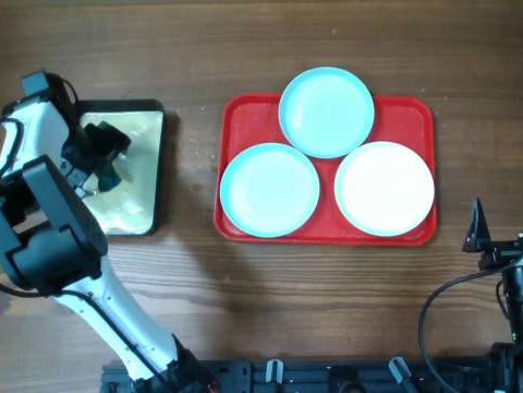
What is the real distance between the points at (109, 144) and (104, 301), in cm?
36.8
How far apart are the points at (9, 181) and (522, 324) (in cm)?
63.9
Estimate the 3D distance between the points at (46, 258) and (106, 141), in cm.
38.4
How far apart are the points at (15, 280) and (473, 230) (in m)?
0.590
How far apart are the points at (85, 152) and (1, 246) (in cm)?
32.5
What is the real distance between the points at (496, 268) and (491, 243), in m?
0.063
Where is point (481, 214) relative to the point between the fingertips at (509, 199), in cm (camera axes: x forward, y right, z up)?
-2.8, -5.2, -2.2
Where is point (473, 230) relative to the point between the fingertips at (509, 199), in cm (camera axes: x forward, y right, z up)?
-0.3, -5.5, -4.7
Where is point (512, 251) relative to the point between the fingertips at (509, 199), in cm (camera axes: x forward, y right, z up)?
-6.4, -2.0, -7.1
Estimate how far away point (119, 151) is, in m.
0.869
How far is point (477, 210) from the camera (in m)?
0.723
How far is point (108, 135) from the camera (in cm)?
86.3
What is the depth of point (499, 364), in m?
0.664
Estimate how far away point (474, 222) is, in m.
0.740
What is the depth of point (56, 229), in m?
0.524
